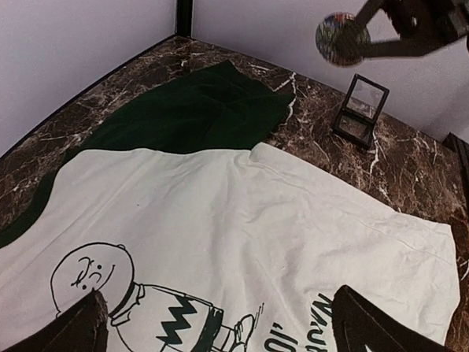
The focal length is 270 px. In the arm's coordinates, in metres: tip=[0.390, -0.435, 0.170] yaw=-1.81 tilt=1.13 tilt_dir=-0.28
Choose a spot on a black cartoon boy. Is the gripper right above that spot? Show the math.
Black cartoon boy: pixel (95, 277)
Spot straight below the gripper: (206, 336)
Offset right in the picture ≈ -0.111 m
Offset up in the picture ≈ 0.048 m
Picture right, in the arm's axes = (cos(yaw), sin(yaw)) = (cos(-1.81), sin(-1.81)) = (-0.237, -0.972)
Picture up, in the arm's axes = (-sin(yaw), cos(yaw)) = (0.972, -0.237)
Move = offset right × picture right + offset up × picture up = -0.111 × (-0.237, -0.972) + 0.048 × (0.972, -0.237) = (0.073, 0.097) m
New position = tip + move = (0.390, -0.435) + (0.073, 0.097) = (0.463, -0.338) m
Distance to move = √(0.073² + 0.097²) = 0.121 m
Lined up (within 0.02 m)? 0.121 ≥ 0.02, so no
